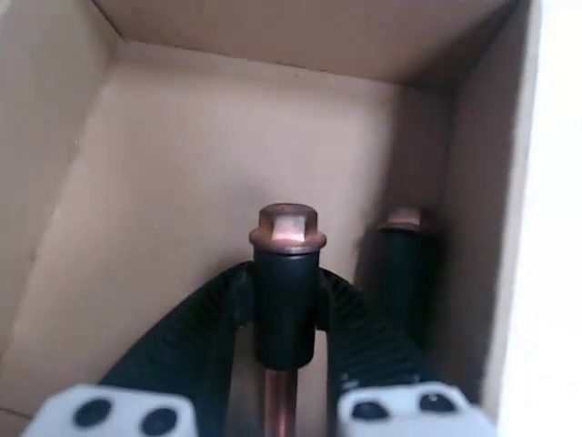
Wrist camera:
If you measured straight from the bolt seen at (288, 228) to the black sleeve seen at (284, 310) with a ruler, what would you get, in mm?
-> 25mm
If you measured straight from the cardboard box seen at (165, 155) to the spot at (178, 417) with a ruler, what would you get?
A. 272mm
B. 585mm
C. 127mm
-> C
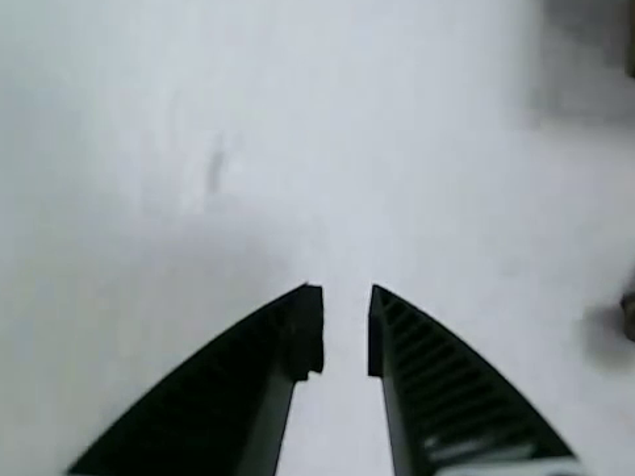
If you measured straight from the spot at (359, 132) to the spot at (468, 87) with a ruler, what would you get?
A. 65mm
B. 104mm
C. 41mm
-> C
If you measured straight from the spot at (470, 295) to the spot at (183, 455) with a ruler, what would you get?
A. 115mm
B. 57mm
C. 28mm
-> A
